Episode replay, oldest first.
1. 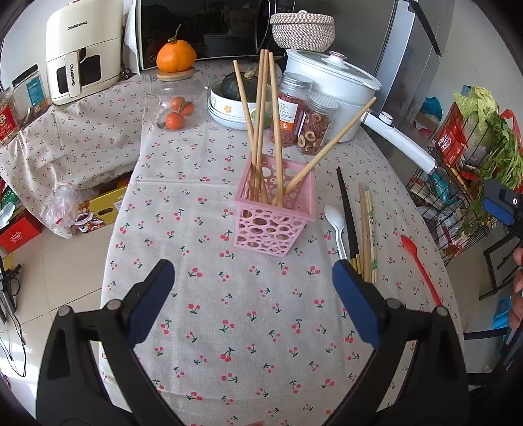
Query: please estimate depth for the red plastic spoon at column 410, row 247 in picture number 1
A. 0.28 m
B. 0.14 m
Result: A
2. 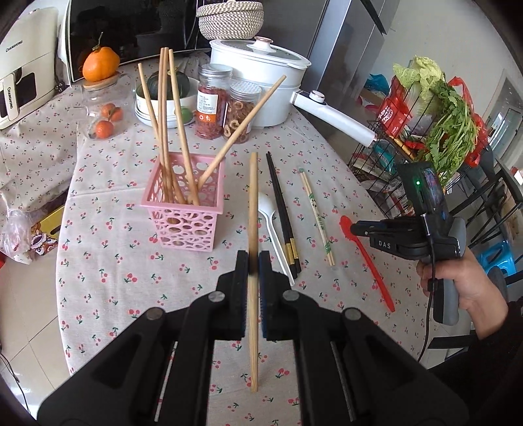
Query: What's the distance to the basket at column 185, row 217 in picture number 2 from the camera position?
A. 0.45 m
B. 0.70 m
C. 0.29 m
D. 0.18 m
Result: D
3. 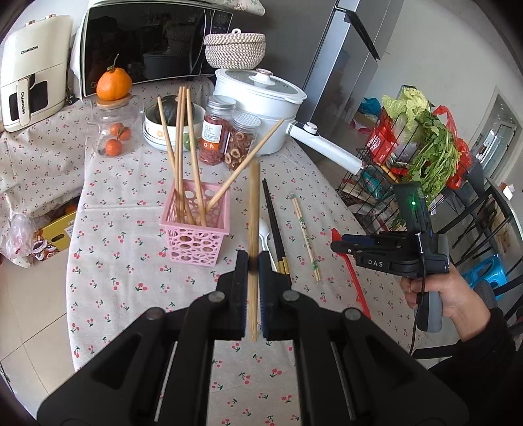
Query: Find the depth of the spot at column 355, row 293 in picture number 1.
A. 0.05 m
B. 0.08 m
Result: B
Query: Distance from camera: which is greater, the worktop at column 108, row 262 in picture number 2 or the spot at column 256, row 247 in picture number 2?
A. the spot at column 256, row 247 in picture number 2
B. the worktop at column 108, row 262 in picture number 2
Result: B
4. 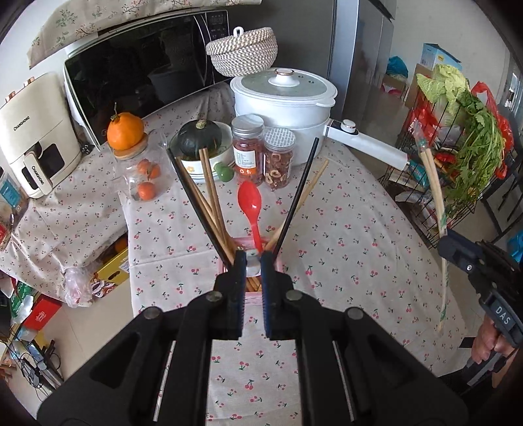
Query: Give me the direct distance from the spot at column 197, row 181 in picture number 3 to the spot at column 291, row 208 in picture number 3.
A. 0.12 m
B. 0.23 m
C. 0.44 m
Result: B
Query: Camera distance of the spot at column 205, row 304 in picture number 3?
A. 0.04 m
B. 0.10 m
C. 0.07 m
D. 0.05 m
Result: C
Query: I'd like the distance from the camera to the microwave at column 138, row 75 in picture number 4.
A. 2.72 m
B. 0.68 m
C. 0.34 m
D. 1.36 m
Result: C
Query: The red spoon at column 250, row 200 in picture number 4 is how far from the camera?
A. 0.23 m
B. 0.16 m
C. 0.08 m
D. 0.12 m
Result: A
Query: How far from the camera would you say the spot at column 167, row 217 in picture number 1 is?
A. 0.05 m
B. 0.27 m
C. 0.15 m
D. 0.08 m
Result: B
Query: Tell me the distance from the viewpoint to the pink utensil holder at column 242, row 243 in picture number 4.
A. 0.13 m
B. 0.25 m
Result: B
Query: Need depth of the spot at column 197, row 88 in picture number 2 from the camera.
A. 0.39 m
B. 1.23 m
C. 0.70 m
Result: A
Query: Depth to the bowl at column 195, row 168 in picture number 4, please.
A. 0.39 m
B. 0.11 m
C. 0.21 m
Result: A
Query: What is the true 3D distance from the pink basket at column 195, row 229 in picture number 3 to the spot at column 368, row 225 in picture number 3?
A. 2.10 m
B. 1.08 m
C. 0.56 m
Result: C
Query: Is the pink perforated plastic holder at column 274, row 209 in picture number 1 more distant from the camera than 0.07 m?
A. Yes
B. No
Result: A
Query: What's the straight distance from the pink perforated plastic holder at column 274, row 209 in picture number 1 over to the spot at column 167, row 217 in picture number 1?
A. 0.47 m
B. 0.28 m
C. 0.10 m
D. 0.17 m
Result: D
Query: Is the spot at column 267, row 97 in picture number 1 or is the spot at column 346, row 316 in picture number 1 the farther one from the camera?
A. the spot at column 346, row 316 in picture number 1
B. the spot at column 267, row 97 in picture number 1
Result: B
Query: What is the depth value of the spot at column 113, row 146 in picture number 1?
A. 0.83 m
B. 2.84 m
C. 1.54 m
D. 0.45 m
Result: D
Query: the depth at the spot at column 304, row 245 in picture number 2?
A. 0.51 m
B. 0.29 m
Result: B
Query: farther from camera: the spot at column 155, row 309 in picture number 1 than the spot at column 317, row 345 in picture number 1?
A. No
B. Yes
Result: A
